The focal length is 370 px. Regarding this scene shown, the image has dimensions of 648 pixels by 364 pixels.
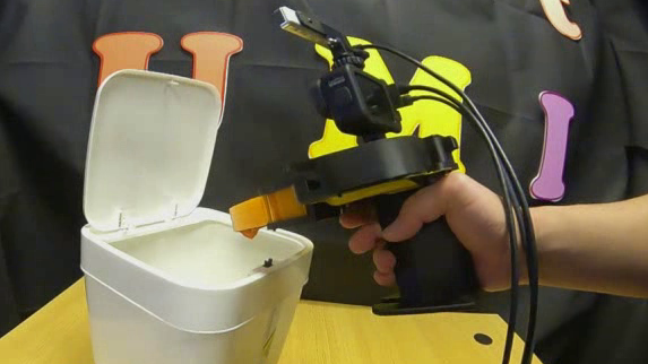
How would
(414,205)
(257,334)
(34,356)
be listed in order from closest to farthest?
1. (414,205)
2. (257,334)
3. (34,356)

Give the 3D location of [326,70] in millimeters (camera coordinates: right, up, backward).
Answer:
(20, 247, -695)

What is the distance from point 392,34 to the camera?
71.5 cm

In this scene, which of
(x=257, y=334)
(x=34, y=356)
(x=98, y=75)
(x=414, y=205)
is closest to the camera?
(x=414, y=205)

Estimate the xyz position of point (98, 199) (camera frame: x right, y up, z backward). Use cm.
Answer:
(-21.0, -1.5, -29.4)

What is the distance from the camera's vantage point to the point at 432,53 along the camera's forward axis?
2.397 ft

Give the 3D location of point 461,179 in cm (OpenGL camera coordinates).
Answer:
(8.6, 0.5, -21.1)

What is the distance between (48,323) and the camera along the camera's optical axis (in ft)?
1.393

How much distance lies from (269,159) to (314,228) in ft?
0.595

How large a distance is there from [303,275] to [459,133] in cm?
55.0

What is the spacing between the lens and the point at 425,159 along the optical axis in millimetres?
201

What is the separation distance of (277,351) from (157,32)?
69.2 centimetres

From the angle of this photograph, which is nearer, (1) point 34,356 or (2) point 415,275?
(2) point 415,275

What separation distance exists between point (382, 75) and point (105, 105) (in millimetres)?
562

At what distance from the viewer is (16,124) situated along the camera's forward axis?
567 mm

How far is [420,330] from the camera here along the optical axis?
734mm

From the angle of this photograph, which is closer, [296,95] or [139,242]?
[139,242]

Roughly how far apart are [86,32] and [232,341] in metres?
0.755

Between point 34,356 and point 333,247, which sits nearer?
point 34,356

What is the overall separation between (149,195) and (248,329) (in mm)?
203

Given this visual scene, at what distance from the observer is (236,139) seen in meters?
0.688

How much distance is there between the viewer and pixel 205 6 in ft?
2.141

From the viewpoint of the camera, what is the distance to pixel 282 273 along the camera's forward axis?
0.306 m
